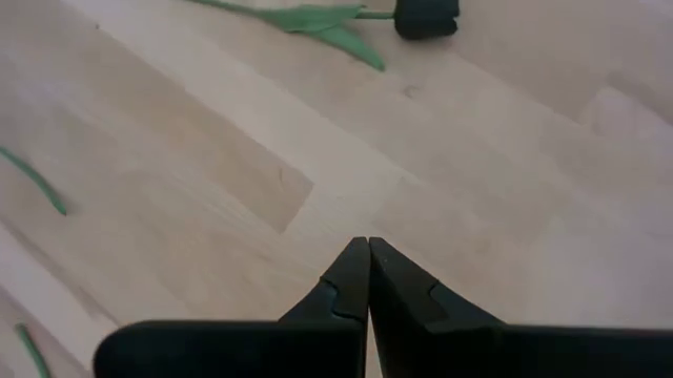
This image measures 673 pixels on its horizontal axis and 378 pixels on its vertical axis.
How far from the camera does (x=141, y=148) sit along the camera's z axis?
0.290 meters

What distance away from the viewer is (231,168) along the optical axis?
0.274 metres

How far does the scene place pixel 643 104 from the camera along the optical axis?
230mm

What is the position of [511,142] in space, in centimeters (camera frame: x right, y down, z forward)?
(12.4, -3.5, 24.2)

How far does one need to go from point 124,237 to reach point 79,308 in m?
0.071

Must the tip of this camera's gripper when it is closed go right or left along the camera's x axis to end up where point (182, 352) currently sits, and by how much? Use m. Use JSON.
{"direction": "left", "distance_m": 0.027}

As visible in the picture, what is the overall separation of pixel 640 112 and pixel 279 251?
0.894 ft

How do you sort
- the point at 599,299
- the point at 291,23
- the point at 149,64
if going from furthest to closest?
1. the point at 149,64
2. the point at 291,23
3. the point at 599,299

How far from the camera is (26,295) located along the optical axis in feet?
0.963

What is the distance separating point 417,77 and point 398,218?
109 millimetres

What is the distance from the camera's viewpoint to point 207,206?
274mm

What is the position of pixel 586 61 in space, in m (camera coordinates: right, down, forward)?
(0.176, -0.092, 0.239)

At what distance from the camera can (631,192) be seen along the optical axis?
226 millimetres

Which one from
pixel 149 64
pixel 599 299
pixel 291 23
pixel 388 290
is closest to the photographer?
pixel 388 290

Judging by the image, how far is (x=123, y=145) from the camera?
0.293m

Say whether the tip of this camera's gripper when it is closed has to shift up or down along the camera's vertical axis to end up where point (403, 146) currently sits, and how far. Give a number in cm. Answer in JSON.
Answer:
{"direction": "up", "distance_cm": 5.2}

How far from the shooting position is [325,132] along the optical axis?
26.5 centimetres

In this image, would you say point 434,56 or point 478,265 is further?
point 434,56

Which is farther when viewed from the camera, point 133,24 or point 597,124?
point 133,24

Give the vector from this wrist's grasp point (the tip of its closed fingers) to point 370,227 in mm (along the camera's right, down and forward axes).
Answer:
(13, 8, 142)

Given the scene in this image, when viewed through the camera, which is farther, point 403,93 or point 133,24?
point 133,24

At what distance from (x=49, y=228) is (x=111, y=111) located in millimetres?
116

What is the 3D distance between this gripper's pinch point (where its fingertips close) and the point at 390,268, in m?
0.027

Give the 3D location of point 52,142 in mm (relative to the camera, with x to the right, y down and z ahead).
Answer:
(-260, -44, 306)

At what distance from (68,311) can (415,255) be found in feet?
0.959

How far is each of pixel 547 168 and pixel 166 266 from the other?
0.298m

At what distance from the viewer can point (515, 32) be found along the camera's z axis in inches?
9.80
